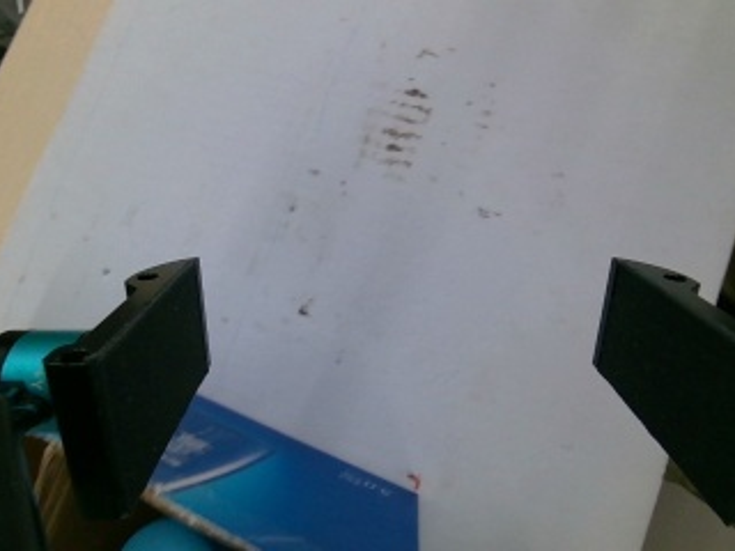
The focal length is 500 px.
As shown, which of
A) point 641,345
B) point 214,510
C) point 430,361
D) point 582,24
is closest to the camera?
point 641,345

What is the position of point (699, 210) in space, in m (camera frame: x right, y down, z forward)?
(0.223, -0.044, 0.337)

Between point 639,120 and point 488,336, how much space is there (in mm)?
186

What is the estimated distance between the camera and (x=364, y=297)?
0.343 metres

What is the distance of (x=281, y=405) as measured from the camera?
0.336 meters

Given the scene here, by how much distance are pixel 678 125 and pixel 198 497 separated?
373 millimetres

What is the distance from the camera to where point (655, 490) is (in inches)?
12.34

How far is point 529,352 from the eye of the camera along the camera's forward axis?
13.01 inches

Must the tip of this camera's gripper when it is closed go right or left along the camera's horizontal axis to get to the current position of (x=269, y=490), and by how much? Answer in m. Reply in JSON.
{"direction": "left", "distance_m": 0.053}

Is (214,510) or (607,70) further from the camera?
(607,70)

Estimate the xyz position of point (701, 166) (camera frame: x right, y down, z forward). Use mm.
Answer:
(227, -74, 341)

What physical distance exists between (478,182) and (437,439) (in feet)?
0.582

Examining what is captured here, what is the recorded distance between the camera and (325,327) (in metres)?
0.342

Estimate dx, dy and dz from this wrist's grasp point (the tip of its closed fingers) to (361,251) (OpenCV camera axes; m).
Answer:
(-0.012, -0.023, 0.236)

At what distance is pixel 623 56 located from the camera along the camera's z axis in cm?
35.7

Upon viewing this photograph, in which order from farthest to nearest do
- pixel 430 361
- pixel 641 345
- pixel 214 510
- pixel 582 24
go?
pixel 582 24 → pixel 430 361 → pixel 214 510 → pixel 641 345

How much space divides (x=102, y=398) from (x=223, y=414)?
270mm

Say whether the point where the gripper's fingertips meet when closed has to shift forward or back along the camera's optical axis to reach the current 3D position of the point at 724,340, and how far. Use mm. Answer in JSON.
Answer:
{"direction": "back", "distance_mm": 38}

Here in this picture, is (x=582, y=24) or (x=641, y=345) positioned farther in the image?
(x=582, y=24)

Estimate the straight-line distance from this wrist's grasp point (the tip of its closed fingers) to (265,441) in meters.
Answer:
0.222

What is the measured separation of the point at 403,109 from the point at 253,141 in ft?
0.371

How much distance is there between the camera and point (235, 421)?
316 millimetres

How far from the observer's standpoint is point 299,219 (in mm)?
356

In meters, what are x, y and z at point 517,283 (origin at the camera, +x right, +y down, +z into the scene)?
(0.101, 0.005, 0.338)

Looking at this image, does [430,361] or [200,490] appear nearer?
[200,490]

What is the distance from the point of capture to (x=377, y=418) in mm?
330

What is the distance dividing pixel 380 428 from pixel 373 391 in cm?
2.4
